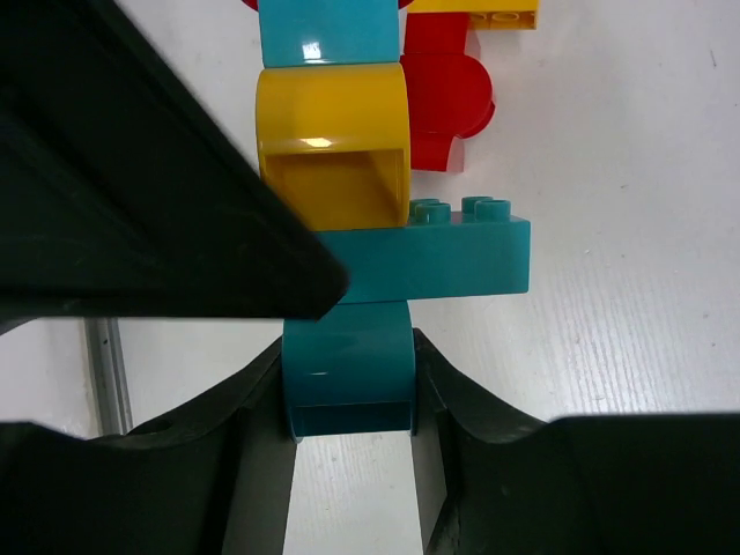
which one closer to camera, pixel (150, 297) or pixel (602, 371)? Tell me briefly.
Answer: Should be pixel (150, 297).
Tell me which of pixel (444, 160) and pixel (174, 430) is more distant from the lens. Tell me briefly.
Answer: Pixel (444, 160).
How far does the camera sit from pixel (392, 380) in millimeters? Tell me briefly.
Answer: Roughly 111 mm from the viewpoint.
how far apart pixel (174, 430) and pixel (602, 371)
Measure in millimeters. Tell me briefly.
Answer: Best guess: 244 mm.
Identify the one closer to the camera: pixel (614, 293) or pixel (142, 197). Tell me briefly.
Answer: That's pixel (142, 197).
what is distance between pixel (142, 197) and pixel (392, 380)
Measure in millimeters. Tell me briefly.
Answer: Straight line: 67 mm.
